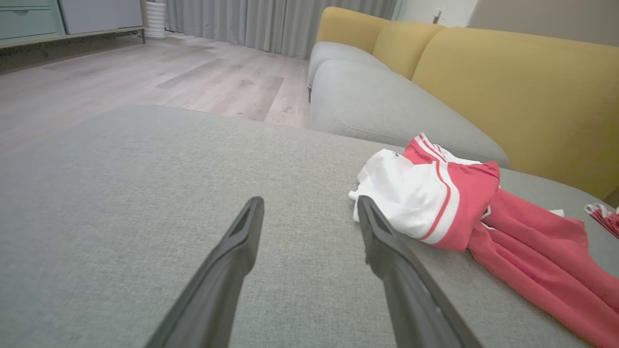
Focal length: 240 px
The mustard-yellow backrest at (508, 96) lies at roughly 77.4 cm from the camera.
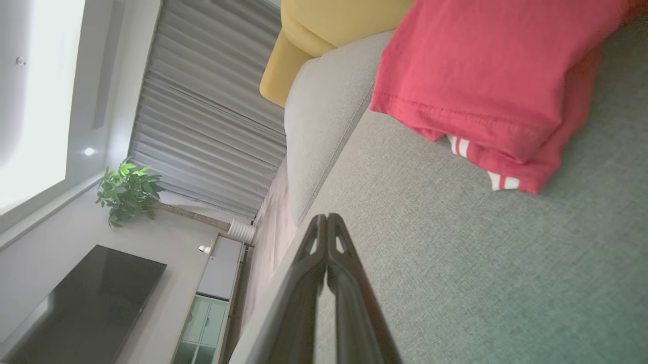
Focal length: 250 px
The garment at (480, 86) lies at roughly 13.7 cm from the camera.
